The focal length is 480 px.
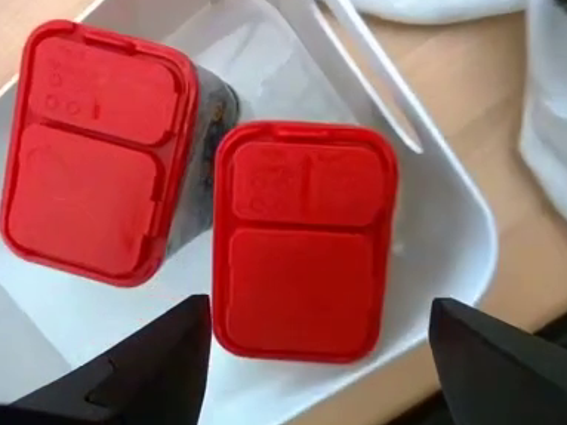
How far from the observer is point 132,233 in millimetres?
128

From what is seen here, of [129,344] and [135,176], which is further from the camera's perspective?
[135,176]

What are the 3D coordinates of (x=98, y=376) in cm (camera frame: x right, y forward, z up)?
(-2.6, 6.4, -2.3)

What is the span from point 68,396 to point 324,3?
0.178 metres

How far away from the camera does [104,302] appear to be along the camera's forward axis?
0.227 m

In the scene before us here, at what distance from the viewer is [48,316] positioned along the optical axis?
230mm

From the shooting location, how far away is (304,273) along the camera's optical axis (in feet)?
0.422

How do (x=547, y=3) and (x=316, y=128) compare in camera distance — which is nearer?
(x=316, y=128)

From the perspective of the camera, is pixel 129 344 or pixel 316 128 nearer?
pixel 129 344

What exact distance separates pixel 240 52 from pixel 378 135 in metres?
0.099

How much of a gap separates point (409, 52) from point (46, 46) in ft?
0.454

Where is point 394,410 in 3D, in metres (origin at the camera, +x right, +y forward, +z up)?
(0.055, 0.236, -0.099)

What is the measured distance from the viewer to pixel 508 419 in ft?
0.246

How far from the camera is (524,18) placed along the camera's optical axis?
195 mm

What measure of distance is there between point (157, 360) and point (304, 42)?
0.530ft

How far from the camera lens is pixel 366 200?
0.412ft

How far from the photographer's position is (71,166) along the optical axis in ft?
0.412
